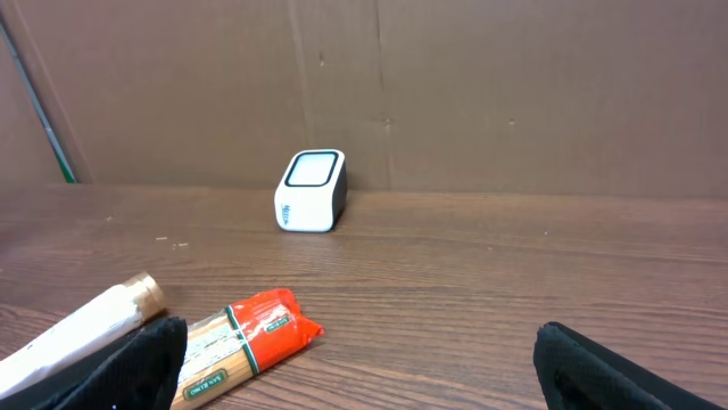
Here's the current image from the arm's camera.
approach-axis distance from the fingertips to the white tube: 21 cm
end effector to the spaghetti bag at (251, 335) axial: 17 cm
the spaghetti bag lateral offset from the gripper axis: Left 9 cm
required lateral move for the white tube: Left
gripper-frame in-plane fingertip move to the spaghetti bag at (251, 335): Left 9 cm; down 16 cm
